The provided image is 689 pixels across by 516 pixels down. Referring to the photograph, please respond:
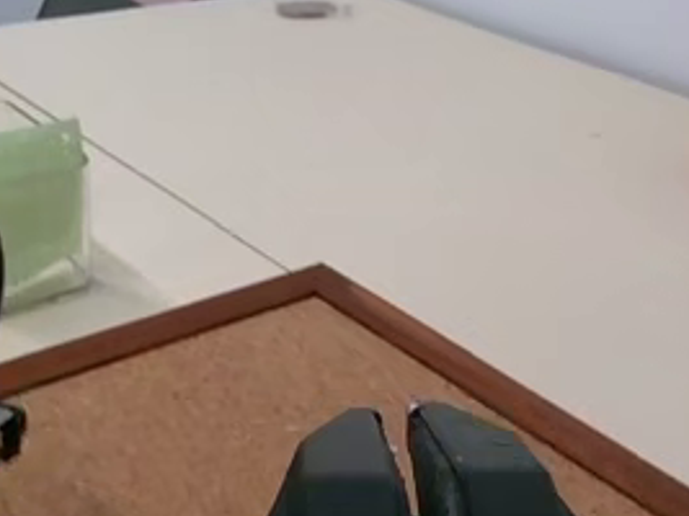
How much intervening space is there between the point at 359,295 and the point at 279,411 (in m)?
0.084

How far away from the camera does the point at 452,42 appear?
0.790m

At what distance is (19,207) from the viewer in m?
0.373

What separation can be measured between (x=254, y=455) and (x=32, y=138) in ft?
0.500

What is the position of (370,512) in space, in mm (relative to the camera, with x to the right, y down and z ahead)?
(2, 18, 70)

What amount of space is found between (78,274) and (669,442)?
0.232 metres

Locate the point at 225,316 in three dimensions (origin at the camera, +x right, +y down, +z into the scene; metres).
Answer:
(-0.044, 0.022, 0.373)

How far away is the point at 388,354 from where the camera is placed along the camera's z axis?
1.184ft

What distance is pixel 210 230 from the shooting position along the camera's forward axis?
464 millimetres

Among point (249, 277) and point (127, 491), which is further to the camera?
point (249, 277)

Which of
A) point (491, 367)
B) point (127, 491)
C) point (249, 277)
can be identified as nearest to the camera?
point (127, 491)

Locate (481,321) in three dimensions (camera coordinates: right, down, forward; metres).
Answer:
(0.054, 0.026, 0.407)

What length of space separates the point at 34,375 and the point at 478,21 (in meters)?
0.594

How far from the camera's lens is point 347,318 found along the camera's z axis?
1.255ft

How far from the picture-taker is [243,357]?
351 mm

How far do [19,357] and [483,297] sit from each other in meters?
0.191

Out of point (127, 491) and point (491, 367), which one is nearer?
point (127, 491)

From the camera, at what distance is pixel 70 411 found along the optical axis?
31.4cm

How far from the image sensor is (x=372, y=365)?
0.354m

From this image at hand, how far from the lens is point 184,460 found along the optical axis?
296 mm

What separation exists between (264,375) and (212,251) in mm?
116

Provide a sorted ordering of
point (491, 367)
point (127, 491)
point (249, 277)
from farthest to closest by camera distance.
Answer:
point (249, 277), point (491, 367), point (127, 491)
